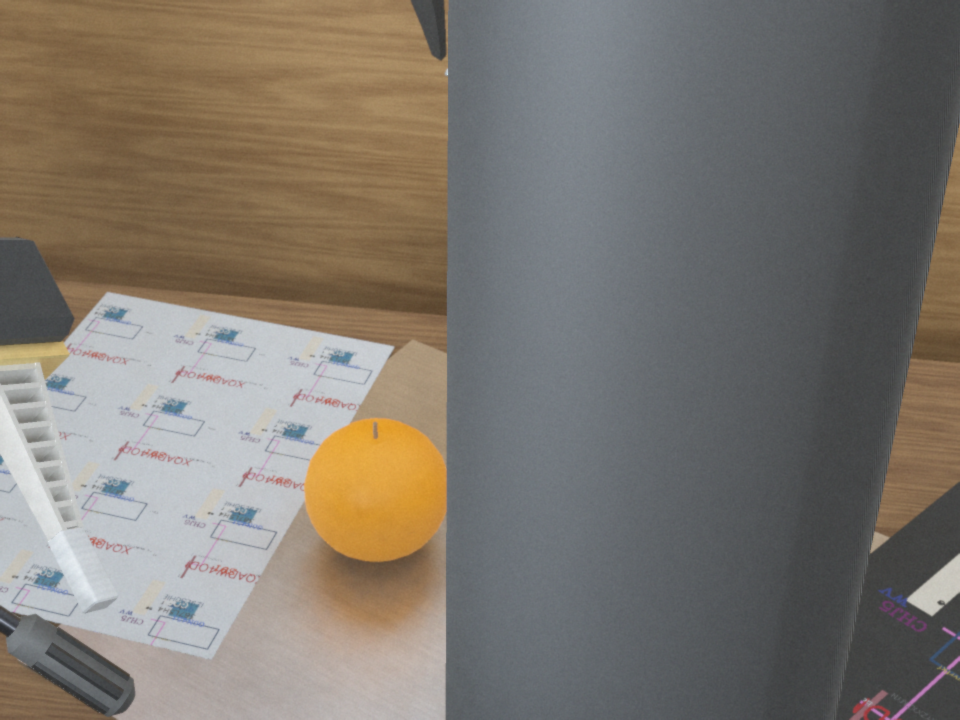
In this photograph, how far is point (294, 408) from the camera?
1.078m

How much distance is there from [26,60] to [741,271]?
1126mm

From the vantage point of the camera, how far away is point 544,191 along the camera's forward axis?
0.249 meters

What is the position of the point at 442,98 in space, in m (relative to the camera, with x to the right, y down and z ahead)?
(-0.028, -0.192, 1.254)

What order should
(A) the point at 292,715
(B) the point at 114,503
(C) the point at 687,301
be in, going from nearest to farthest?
(C) the point at 687,301
(A) the point at 292,715
(B) the point at 114,503

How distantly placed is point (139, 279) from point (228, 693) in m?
0.578

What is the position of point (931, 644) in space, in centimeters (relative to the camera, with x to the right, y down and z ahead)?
(23.9, 15.1, 90.2)

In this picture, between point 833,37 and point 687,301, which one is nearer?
point 833,37

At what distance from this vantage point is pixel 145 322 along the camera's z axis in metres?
1.152

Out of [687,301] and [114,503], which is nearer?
[687,301]

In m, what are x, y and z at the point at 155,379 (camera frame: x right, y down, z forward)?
(-0.209, 0.013, 1.101)

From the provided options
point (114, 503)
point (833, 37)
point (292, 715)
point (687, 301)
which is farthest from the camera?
point (114, 503)

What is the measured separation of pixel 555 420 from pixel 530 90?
5.7 centimetres

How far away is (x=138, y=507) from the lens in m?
1.000

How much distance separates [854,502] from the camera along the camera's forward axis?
0.289 meters

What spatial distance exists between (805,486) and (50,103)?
1117mm

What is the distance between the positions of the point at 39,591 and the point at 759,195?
0.774 metres

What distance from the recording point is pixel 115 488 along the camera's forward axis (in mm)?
1014

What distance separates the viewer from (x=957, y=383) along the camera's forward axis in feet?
3.655

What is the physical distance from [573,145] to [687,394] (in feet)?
0.144

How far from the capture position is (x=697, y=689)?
0.982 ft

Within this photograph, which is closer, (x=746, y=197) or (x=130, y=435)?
(x=746, y=197)

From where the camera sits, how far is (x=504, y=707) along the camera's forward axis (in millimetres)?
319
